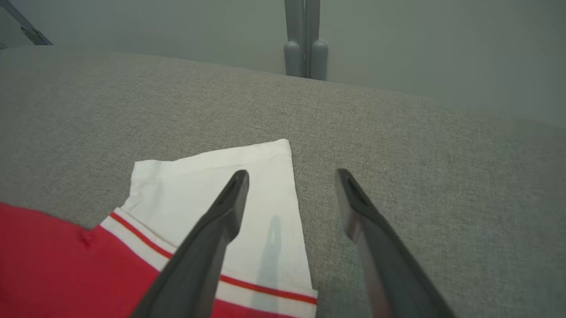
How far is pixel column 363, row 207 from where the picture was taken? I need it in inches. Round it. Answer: 3 in.
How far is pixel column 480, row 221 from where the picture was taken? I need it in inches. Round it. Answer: 6 in.
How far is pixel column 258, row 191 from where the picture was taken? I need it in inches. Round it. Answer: 7 in.
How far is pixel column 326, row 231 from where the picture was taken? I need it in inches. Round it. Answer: 6 in.
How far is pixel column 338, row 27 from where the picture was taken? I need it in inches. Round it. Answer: 17 in.
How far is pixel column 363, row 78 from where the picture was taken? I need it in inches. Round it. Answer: 20 in.
